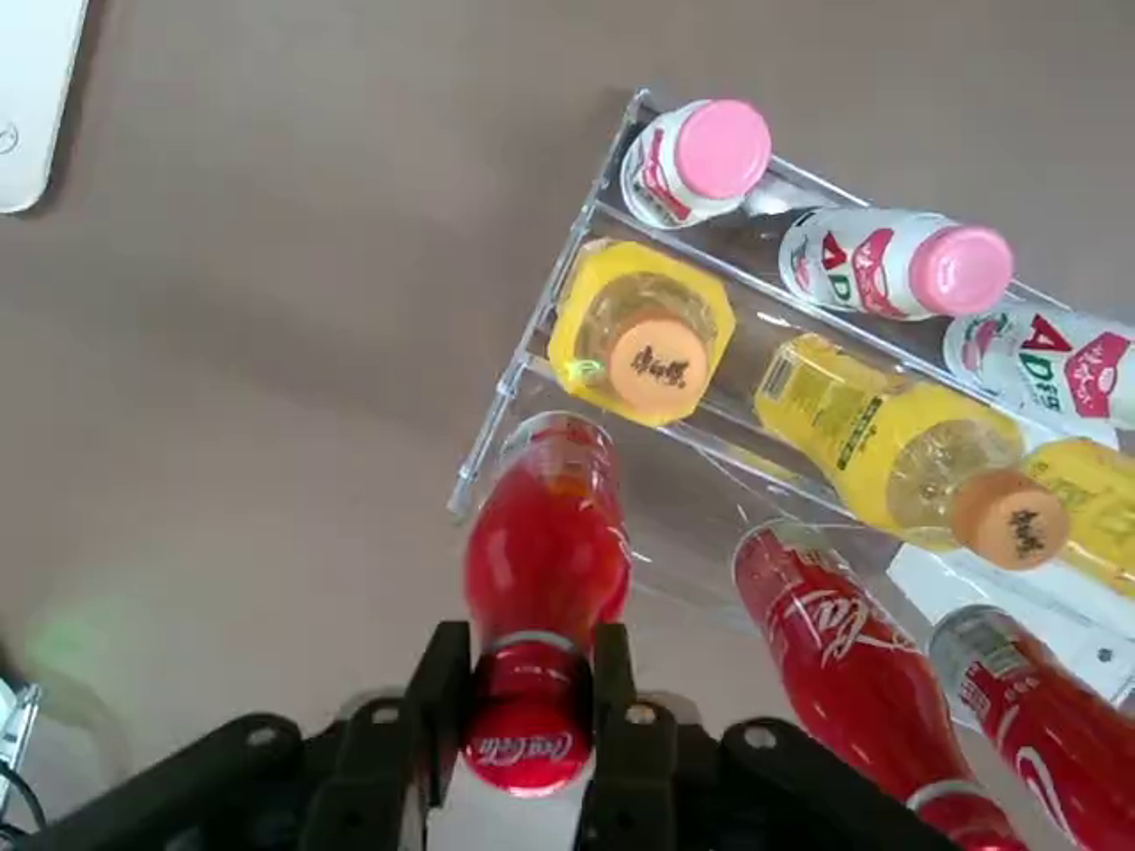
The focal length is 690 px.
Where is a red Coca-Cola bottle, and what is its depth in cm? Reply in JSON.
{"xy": [545, 554], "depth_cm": 18.1}
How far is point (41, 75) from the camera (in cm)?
46.2
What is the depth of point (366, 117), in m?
0.471
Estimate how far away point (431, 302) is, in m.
0.506
